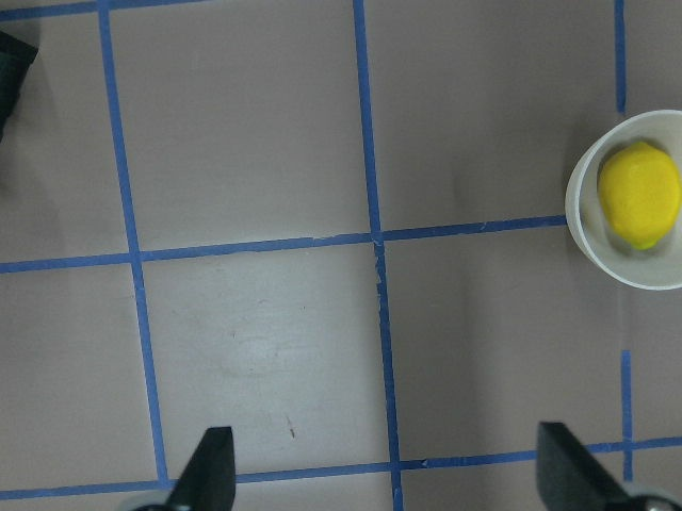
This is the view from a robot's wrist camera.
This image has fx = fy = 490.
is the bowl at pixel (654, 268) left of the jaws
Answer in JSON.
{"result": false}

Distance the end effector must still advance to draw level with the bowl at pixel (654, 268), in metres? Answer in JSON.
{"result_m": 0.298}

